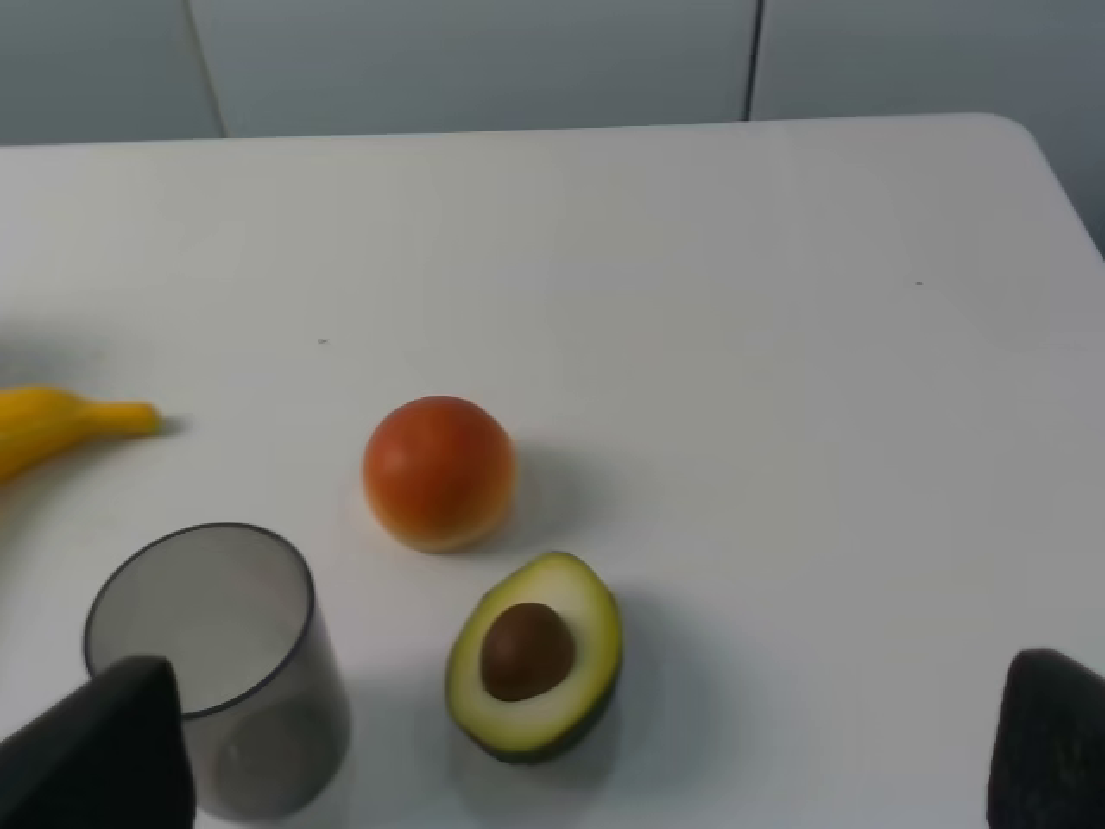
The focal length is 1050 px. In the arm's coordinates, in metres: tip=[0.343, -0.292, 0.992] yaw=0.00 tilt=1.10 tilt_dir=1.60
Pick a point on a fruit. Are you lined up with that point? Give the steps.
Fruit: at (437, 472)
Going straight down, the gripper lands: below the image
Gap right in the image ~ -0.053 m
Gap up in the image ~ 0.198 m
Image right, in the arm's axes = (cos(yaw), sin(yaw)) = (cos(0.00), sin(0.00)) = (1.000, 0.000)
Image up, in the arm's axes = (-sin(yaw), cos(yaw)) = (0.000, 1.000)
Move = gap right * image right + gap up * image up = -0.053 * (1.000, 0.000) + 0.198 * (0.000, 1.000) = (-0.053, 0.198) m
Target = tip + move = (0.343, -0.292) + (-0.053, 0.198) = (0.290, -0.094) m
Length of the move = sqrt((-0.053)**2 + 0.198**2) = 0.205 m
Lined up (within 0.02 m)? 0.205 >= 0.02, so no
